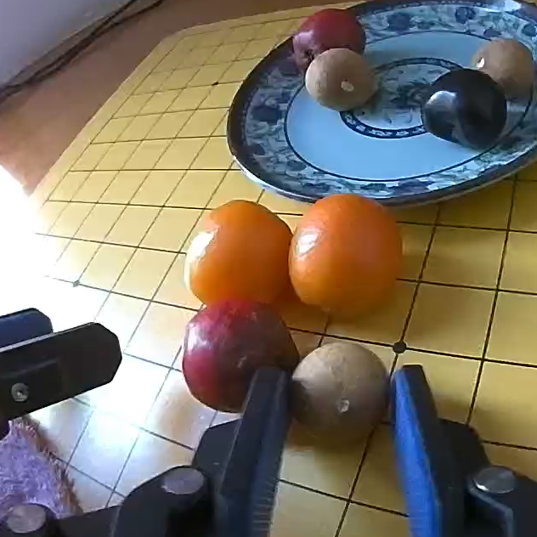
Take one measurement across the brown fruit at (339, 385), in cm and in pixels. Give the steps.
Actual size ≈ 2.4 cm
Opposite edges: (339, 341), (339, 442)
Size in pixels = 442 - 341 = 101 px
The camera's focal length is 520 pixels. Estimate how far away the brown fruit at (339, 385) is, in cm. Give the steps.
Depth = focal length * actual size / size in pixels = 520 * 2.4 / 101 = 12.4 cm
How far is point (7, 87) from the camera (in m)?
0.44
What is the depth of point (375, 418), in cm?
12.1
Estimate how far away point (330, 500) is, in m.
0.12
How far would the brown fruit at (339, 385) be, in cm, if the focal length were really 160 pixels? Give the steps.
Depth = focal length * actual size / size in pixels = 160 * 2.4 / 101 = 3.8 cm
